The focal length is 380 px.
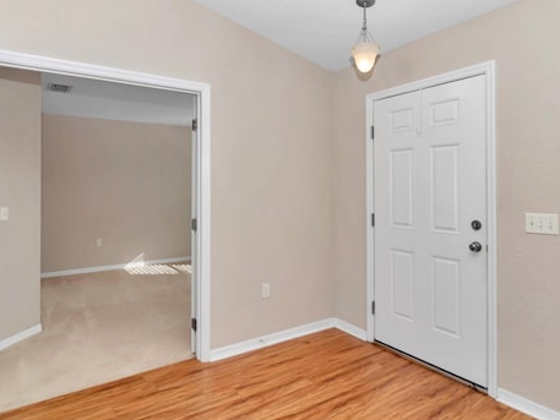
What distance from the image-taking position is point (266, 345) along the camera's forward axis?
10.8ft

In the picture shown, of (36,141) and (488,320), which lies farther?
(36,141)

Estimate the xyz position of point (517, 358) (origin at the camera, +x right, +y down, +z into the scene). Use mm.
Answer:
(1461, 907, 2375)

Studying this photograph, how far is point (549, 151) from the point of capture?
2.17 m

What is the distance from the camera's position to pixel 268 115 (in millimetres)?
3263

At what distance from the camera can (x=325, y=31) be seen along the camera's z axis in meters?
2.93

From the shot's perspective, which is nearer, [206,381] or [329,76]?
[206,381]

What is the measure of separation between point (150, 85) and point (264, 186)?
121 cm

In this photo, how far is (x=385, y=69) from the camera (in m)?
3.10

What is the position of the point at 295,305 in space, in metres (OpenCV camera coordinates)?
(0.15, 0.87, 3.52)

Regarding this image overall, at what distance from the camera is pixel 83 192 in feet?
20.1

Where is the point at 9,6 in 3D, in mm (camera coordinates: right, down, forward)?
(-1583, -1191, 2156)

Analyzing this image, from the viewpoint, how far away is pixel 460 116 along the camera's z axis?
2.59 metres

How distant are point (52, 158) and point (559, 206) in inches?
250

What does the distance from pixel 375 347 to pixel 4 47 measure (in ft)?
11.1

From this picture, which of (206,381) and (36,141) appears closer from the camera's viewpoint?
(206,381)

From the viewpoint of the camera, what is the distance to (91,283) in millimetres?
5451

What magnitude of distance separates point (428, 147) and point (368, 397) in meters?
1.78

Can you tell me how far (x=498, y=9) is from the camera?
236cm

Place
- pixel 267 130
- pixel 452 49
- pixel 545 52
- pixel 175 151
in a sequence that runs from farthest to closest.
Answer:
1. pixel 175 151
2. pixel 267 130
3. pixel 452 49
4. pixel 545 52

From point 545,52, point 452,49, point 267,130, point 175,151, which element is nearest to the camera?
point 545,52

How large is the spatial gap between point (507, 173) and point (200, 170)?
213 centimetres

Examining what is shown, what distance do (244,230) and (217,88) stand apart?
3.85 ft
